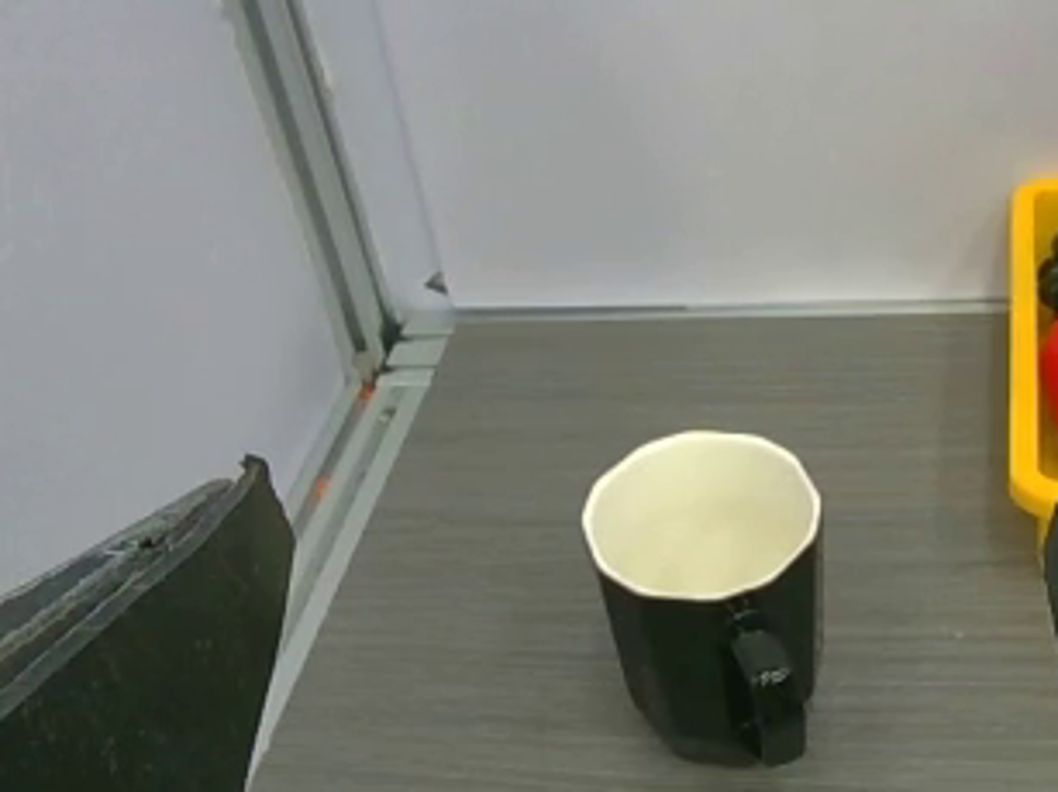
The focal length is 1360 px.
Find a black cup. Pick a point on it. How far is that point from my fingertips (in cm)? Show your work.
Where the fingertips would meet: at (675, 524), depth ≈ 14.9 cm
Black cup: at (697, 525), depth ≈ 51.0 cm
Forward = object depth − fingertip depth = 51.0 − 14.9 = 36.1 cm
Right of the fingertips ≈ 0.0 cm
Down from the fingertips ≈ 4.4 cm
Straight-line distance = √(forward² + right² + down²) = √(36.1² + 0.0² + 4.4²) = 36.4 cm
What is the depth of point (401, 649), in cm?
58.4
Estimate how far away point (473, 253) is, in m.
0.784
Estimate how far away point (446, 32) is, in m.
0.706
